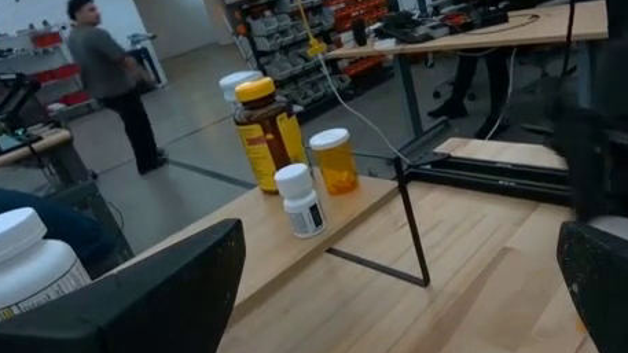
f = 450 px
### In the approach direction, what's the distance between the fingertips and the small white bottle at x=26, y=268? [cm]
15.1 cm.

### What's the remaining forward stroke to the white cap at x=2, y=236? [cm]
15.2 cm.

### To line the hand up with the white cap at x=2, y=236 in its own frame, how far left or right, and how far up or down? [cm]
Left 24.6 cm, down 8.2 cm.

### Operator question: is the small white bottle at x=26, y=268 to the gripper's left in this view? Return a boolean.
True

